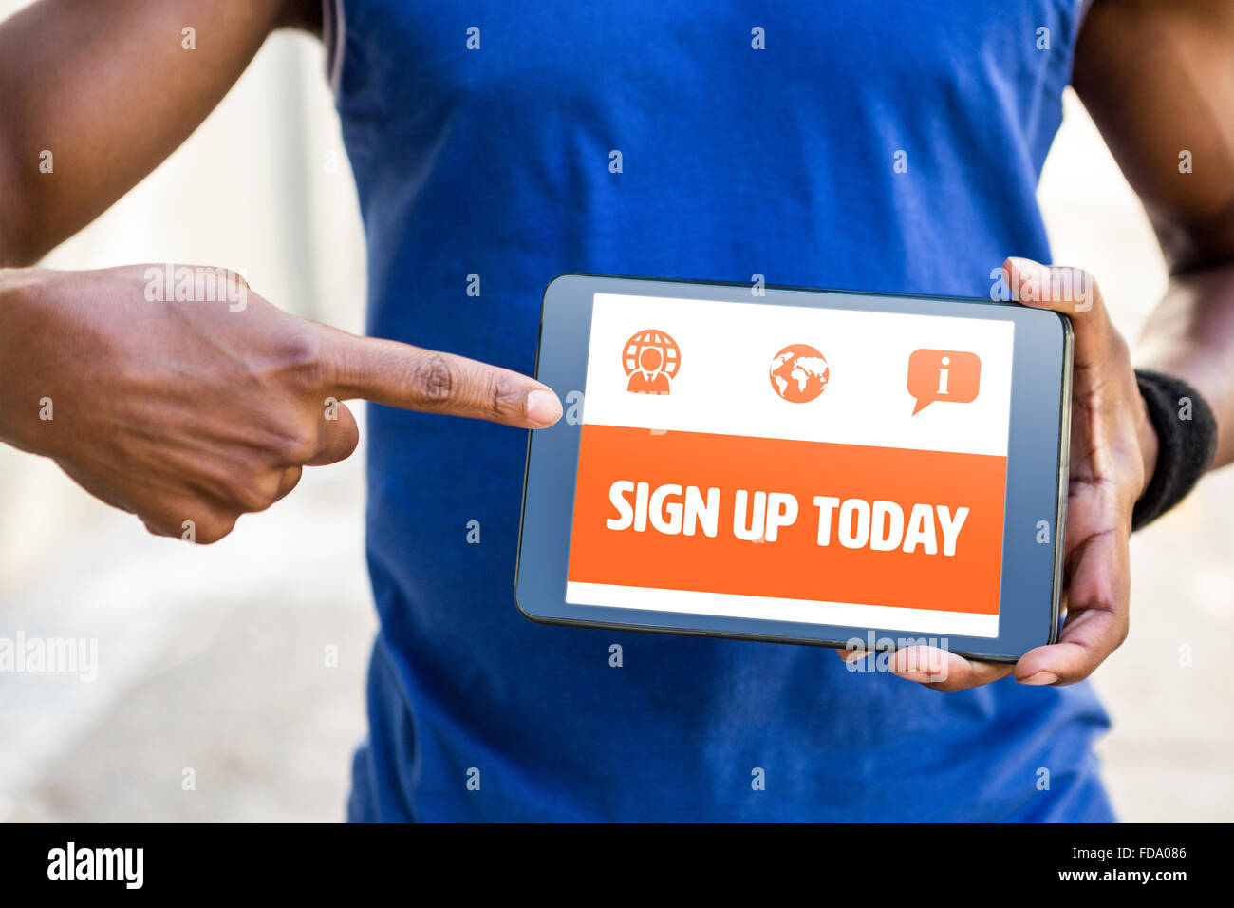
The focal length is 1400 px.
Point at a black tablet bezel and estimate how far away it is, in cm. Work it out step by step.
Pixel: (1023, 467)
Opposite edges: (530, 457), (1062, 477)
Span in pixels = √((1062 - 530)² + (477 - 457)²) = 532 px
Actual span ≈ 19.6 cm
Distance = focal length × actual span / span in pixels = 1400 × 19.6 / 532 = 51.6 cm
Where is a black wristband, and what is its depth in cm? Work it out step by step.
Pixel: (1173, 443)
Opposite edges: (1164, 513), (1180, 378)
Span in pixels = √((1180 - 1164)² + (513 - 378)²) = 136 px
Actual span ≈ 5.7 cm
Distance = focal length × actual span / span in pixels = 1400 × 5.7 / 136 = 58.7 cm
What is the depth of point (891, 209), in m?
0.545
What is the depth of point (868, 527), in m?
0.510
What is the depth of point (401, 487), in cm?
57.5
